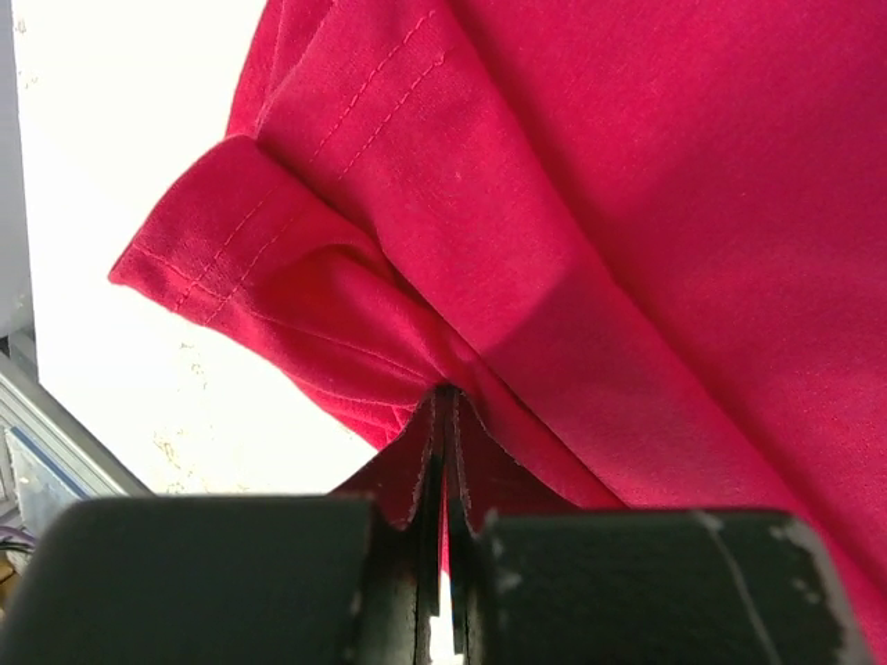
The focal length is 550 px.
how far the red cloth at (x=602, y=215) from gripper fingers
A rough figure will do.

The red cloth is 69 mm away.

